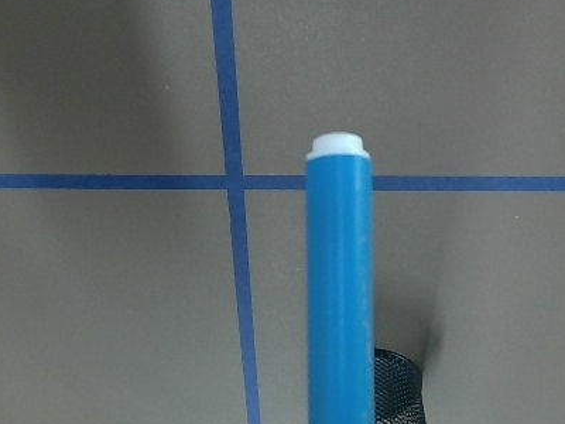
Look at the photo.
> Please identify which of the surface at (421, 345) and the surface at (278, 132) is nearest the camera.
The surface at (278, 132) is in front.
